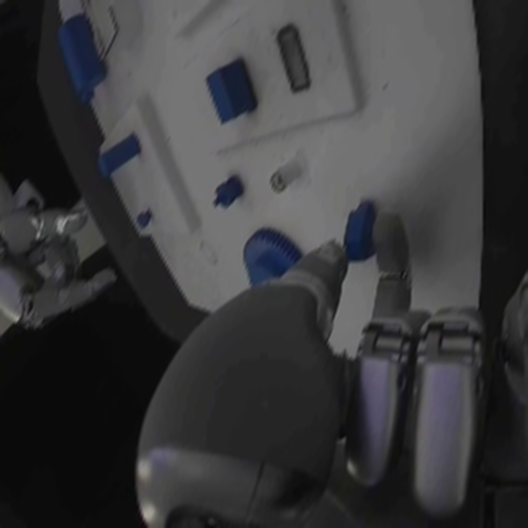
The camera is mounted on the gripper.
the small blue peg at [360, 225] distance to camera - 12.8 cm
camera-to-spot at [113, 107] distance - 27.0 cm
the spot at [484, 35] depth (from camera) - 6.8 cm
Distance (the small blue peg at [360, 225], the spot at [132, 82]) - 22.7 cm
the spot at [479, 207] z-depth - 9.7 cm
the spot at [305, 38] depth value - 10.6 cm
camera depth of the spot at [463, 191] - 9.9 cm
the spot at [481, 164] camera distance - 8.8 cm
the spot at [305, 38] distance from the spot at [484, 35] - 7.3 cm
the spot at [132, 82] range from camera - 22.5 cm
